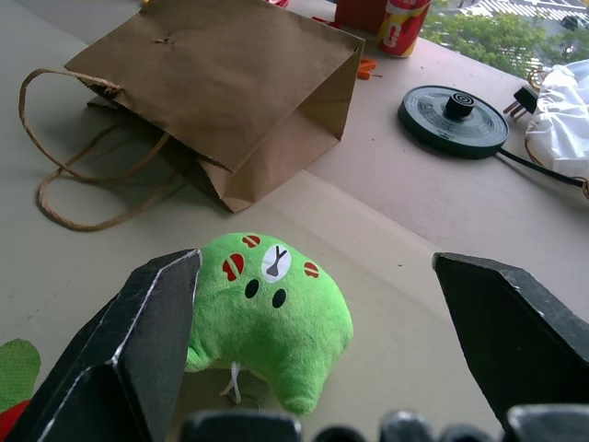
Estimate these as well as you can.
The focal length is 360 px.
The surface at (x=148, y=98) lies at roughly 10.7 inches from the camera.
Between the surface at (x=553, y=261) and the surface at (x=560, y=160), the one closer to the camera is the surface at (x=553, y=261).
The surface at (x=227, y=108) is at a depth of 10.3 inches.
